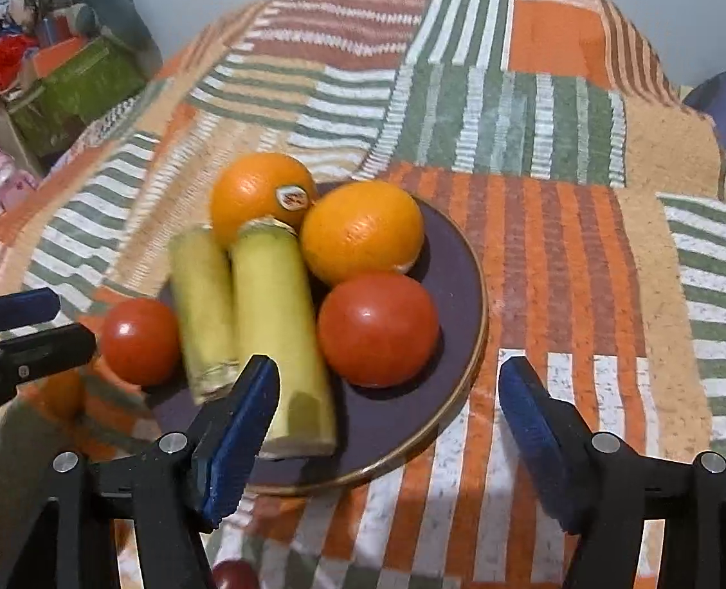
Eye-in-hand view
estimated depth of point <347, 469> (cm) ... 14.2
estimated depth of point <562, 453> (cm) ... 6.9
estimated depth of point <200, 115> (cm) ... 32.6
estimated depth of point <435, 94> (cm) ... 32.8
estimated depth of point <676, 351> (cm) ... 15.6
estimated depth of point <391, 587> (cm) ... 12.2
distance from camera to point <387, 22> (cm) ... 38.6
point <387, 22> → point <391, 587> length (cm) ... 50.3
